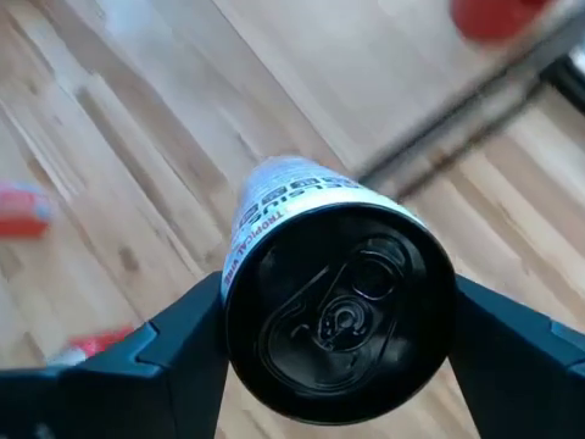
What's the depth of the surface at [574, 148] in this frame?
approximately 37.7 centimetres
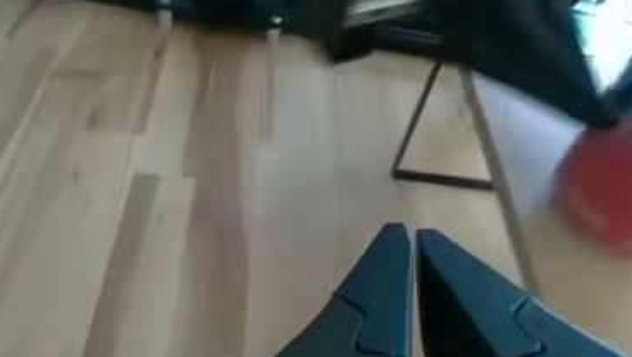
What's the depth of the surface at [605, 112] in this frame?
approximately 22.4 centimetres
